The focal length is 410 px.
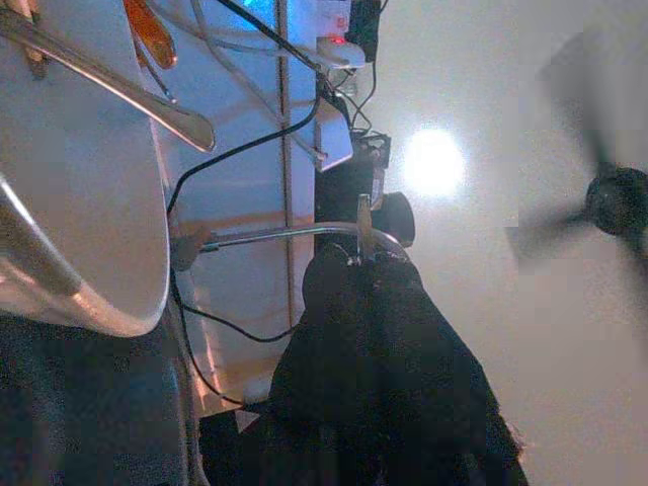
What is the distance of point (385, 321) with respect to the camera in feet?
0.225

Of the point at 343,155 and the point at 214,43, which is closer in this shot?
the point at 214,43

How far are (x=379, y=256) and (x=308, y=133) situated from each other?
449 mm

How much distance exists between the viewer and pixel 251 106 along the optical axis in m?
0.472

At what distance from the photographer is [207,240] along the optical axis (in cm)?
50.3

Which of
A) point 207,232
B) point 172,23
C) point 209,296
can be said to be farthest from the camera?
point 209,296

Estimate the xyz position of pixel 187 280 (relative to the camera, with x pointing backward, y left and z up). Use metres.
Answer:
(-0.614, 0.210, -0.055)

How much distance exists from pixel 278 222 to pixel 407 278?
512mm

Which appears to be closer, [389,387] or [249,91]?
[389,387]

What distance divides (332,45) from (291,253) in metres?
0.305

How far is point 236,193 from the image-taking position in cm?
53.6

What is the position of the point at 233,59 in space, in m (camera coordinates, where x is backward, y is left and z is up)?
(-0.435, 0.101, 0.198)

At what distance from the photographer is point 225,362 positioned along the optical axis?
2.471 ft

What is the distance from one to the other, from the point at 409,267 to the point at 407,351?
0.024 metres

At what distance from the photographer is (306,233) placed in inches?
22.51

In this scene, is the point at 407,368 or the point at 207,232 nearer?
the point at 407,368

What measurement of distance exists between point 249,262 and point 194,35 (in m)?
0.325

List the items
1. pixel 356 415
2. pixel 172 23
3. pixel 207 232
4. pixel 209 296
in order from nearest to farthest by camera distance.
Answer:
pixel 356 415 < pixel 172 23 < pixel 207 232 < pixel 209 296

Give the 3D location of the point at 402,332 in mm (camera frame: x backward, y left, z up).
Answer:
(-67, -12, -14)

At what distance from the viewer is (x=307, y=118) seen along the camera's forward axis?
18.64 inches

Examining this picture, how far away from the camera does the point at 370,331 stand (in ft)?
0.220

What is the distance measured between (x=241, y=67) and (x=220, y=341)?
0.467 meters

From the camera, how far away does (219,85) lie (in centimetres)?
44.9
